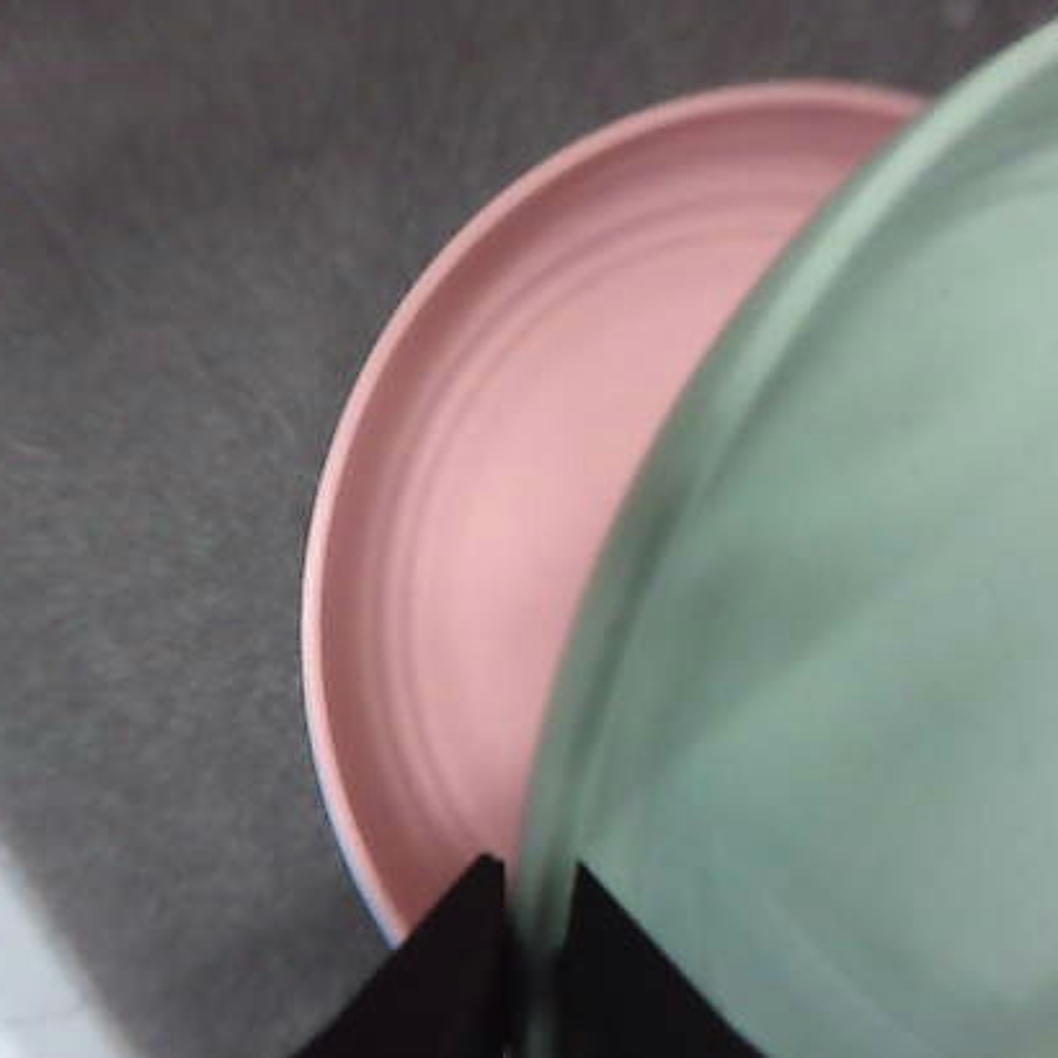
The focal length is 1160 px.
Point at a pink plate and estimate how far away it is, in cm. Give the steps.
Location: (501, 494)
Opposite edges: (330, 815), (719, 90)
Apparent size = √((719 - 330)² + (815 - 90)²) = 823 px
Real size ≈ 14.8 cm
Depth = focal length × real size / apparent size = 1160 × 14.8 / 823 = 20.9 cm
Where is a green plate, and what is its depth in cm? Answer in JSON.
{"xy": [966, 700], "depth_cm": 15.8}
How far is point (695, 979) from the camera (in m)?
0.141
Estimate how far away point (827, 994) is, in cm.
15.6
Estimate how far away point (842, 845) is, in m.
0.152
